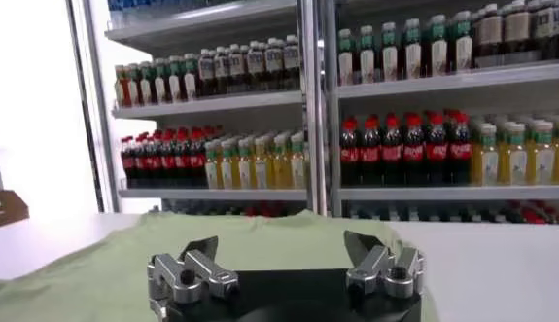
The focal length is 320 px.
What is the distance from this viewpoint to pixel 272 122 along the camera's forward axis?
996mm

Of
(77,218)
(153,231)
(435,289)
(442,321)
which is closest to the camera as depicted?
(442,321)

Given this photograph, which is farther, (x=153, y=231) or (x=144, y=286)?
(x=153, y=231)

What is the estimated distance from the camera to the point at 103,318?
31.9 cm

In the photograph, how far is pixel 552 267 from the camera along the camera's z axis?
37.1 cm

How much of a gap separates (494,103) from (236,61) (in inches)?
26.33

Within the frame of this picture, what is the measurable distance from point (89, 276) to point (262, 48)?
0.633m

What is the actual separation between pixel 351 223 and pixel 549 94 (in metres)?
0.684

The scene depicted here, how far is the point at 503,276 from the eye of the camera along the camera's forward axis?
1.174 ft

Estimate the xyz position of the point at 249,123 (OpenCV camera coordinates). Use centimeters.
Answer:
(-9.6, -11.9, 102.1)

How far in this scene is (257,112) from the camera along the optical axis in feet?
3.289

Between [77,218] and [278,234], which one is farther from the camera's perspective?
[77,218]

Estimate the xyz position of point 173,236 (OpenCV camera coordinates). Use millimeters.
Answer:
(-168, 120, 503)

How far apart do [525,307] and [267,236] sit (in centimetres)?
31.3

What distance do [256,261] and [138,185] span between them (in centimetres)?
66.6

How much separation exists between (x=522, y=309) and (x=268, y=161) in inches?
23.59

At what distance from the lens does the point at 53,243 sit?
515mm

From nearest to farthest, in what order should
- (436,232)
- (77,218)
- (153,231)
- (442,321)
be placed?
(442,321), (436,232), (153,231), (77,218)

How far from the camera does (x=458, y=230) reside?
470 mm

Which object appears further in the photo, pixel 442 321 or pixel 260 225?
pixel 260 225

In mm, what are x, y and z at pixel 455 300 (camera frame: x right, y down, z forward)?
(179, 142, 324)

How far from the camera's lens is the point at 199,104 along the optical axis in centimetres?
84.1

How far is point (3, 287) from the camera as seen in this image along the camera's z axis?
1.268ft
